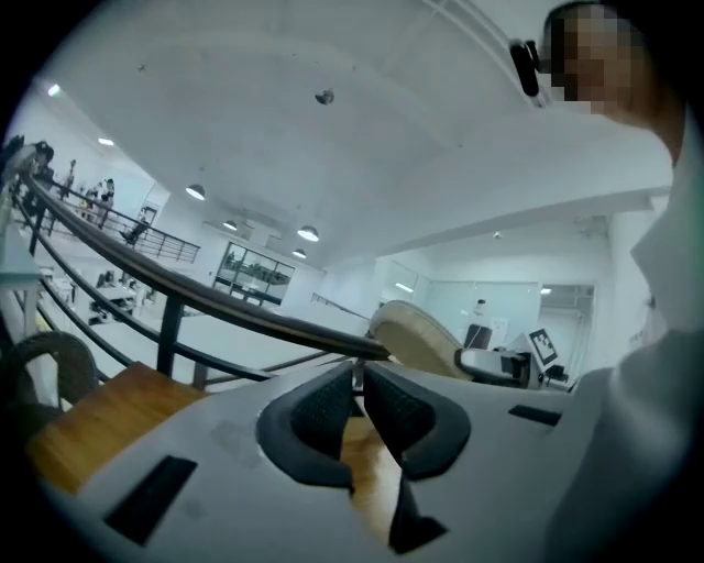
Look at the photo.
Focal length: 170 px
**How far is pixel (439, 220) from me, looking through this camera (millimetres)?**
around 1761 millimetres

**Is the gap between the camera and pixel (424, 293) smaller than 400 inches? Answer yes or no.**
yes

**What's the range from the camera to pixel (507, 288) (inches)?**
around 91.9 inches

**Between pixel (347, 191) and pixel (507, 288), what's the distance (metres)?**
around 3.679 metres

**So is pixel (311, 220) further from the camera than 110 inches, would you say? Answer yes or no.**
yes

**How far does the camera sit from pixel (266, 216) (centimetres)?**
around 500.5 centimetres

